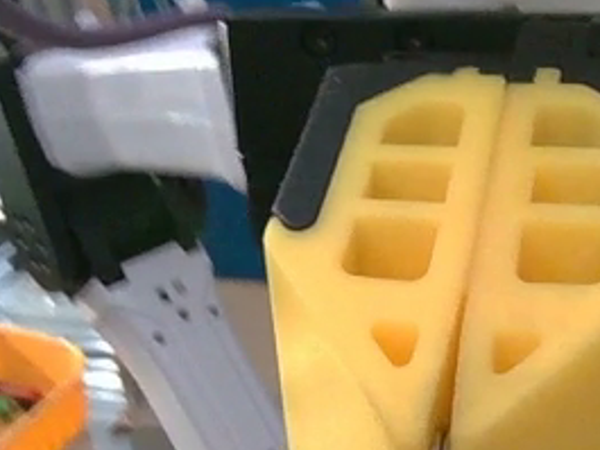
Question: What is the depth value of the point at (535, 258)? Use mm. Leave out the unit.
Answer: 99

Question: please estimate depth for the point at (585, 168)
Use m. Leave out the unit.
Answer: 0.11

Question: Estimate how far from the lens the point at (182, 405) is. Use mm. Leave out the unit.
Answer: 464

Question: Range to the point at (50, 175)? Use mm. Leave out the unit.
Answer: 448

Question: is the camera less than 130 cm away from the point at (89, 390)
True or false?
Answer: true

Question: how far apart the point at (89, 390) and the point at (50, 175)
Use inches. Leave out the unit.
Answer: 19

